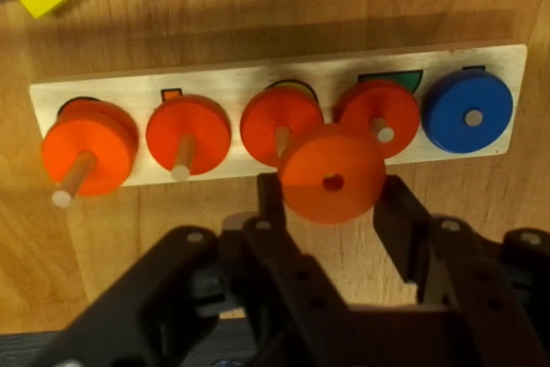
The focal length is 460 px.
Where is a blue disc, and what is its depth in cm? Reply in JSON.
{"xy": [455, 104], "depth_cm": 19.0}
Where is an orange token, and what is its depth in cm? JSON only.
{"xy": [311, 186], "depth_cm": 16.1}
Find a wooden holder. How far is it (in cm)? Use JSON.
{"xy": [220, 80], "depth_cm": 19.4}
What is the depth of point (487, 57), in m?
0.19
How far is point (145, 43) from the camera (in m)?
0.20
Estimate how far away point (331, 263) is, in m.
0.26
